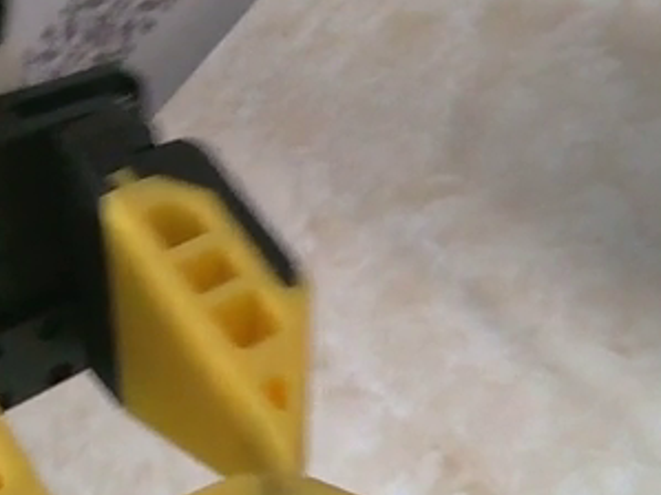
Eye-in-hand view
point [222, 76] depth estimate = 665 mm
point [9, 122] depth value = 167 mm
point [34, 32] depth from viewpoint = 688 mm
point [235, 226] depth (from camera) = 164 mm
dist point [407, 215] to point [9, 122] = 284 mm
